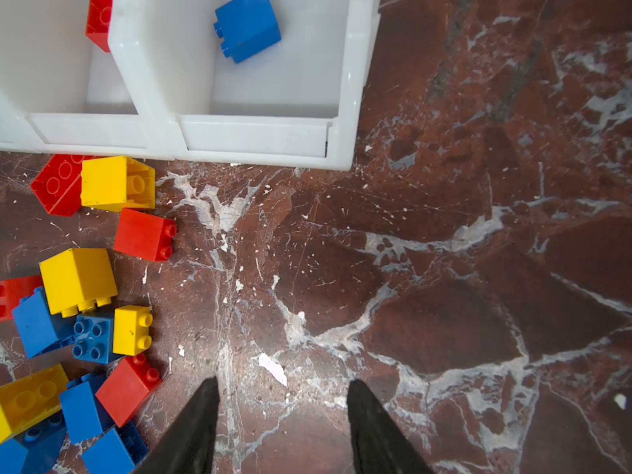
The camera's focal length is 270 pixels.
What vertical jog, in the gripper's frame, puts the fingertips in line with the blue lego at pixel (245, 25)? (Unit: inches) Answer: 5.1 inches up
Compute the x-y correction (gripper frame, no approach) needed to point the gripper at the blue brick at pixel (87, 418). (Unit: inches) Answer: 5.9 inches left; 4.8 inches down
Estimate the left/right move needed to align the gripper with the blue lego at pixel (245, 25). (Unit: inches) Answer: 1.1 inches left
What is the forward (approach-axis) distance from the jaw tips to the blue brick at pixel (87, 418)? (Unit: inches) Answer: 2.5 inches
